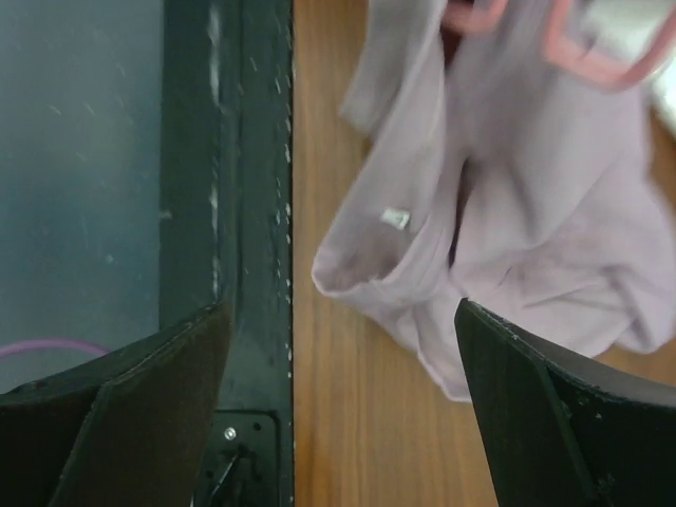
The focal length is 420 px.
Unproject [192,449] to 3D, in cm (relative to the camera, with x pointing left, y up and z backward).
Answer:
(4.2, -5.2, -11.2)

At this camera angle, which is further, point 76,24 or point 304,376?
point 76,24

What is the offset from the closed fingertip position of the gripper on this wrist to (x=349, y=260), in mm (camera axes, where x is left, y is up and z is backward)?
(-3, 18, -116)

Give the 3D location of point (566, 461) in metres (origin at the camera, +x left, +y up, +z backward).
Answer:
(-0.040, -0.037, -0.075)

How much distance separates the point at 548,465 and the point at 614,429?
25 millimetres

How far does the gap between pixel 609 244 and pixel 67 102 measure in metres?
0.44

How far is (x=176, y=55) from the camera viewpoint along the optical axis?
1.116ft

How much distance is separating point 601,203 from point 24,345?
0.47 m

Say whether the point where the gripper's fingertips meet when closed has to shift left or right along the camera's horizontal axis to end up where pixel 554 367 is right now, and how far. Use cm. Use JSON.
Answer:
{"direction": "right", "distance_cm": 4.4}

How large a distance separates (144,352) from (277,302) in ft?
0.77

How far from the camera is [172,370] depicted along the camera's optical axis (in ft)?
0.33

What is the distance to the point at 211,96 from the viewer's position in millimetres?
336

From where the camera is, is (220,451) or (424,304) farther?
(220,451)

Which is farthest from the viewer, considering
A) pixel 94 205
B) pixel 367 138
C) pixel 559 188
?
pixel 94 205

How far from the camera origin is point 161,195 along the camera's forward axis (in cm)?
34.1

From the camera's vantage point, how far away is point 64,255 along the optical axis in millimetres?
355

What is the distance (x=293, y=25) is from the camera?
0.33 meters

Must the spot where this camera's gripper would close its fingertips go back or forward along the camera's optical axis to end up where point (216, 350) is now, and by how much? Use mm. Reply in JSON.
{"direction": "back", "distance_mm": 18}

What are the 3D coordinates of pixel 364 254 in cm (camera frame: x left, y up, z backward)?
(-1.2, 0.4, -26.2)

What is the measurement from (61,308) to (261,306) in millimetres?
180

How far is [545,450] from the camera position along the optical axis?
0.274 feet

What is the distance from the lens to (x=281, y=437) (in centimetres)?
32.7

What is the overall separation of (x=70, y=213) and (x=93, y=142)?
2.56 inches

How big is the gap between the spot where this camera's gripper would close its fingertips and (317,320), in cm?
17.9

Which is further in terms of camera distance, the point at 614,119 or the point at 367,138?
the point at 367,138

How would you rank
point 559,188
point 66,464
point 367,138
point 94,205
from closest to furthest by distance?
point 66,464, point 559,188, point 367,138, point 94,205

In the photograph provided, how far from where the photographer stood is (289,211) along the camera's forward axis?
0.33 meters
